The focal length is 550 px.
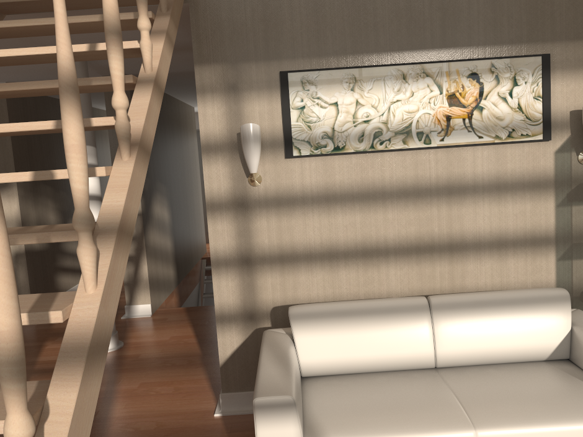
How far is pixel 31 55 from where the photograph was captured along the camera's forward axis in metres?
2.30

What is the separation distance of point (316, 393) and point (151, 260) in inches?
138

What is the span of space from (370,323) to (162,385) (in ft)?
5.73

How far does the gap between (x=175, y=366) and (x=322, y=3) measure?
277 centimetres

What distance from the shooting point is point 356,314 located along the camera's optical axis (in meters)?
2.82

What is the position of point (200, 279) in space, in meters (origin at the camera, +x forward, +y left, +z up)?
(8.48, 1.40, -0.93)

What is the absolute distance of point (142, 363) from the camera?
14.0ft

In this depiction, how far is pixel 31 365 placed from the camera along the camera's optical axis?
439 cm

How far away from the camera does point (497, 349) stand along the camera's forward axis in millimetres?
2785

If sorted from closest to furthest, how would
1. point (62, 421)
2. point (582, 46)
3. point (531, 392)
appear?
point (62, 421), point (531, 392), point (582, 46)

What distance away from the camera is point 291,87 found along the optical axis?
123 inches

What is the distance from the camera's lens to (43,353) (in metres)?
4.67

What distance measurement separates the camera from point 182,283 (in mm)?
7179

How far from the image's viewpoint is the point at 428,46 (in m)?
3.10

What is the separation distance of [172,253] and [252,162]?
3.95m

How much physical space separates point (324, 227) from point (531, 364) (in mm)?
1308

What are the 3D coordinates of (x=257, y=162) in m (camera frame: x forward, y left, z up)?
(3.05, 0.19, 0.31)

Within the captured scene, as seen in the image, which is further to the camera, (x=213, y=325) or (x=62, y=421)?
(x=213, y=325)

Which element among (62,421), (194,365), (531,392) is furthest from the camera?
(194,365)

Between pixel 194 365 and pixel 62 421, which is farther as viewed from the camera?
pixel 194 365

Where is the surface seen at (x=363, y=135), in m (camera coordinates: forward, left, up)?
(3.15, -0.41, 0.48)

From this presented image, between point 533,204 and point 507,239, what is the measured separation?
0.25m

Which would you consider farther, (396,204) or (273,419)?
(396,204)
